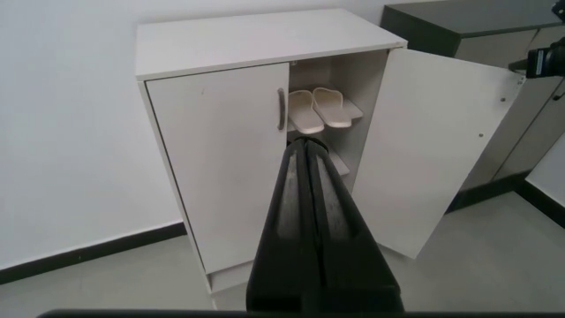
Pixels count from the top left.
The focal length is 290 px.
**Distance of pixel (62, 252) from the lens? No need to be exact.**
107 cm

**Depth estimate for pixel (462, 227), please. No need to be exact.**
131 cm

**Can you measure pixel (533, 171) to pixel (100, 86)? No need to be exact.**
184 cm

**Depth of pixel (230, 59) from the viewer? No need to be exact.**
51 cm

